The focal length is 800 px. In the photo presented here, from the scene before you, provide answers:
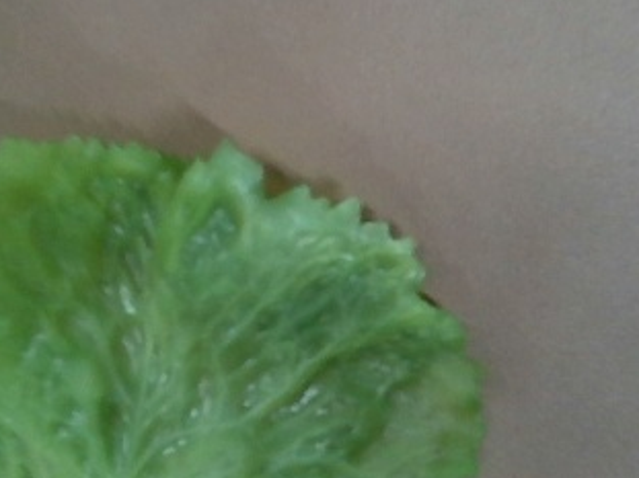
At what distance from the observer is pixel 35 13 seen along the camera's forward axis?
0.446 feet

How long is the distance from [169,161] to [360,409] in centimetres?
5.7

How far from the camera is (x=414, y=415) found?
0.15 m

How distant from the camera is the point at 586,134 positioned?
5.41 inches

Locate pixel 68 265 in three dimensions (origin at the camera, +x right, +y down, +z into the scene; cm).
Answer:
(-4.3, 0.5, 13.4)

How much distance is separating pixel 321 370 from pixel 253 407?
0.046 feet

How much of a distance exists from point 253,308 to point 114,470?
4.1cm

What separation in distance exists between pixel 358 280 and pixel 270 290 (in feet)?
0.05

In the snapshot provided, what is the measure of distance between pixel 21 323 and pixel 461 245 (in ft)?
0.26

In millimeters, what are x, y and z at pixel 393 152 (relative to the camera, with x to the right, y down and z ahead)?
(13, -15, 141)

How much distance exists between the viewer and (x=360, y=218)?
0.472ft

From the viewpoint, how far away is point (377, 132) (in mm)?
139

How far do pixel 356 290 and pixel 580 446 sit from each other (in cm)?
5.8

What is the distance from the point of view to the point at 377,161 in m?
0.14

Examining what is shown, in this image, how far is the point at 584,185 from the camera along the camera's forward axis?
0.14m

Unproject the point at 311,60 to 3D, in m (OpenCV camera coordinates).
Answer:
(-0.002, -0.030, 0.136)

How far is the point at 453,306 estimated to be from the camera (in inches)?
5.91

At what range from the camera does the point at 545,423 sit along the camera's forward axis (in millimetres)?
158
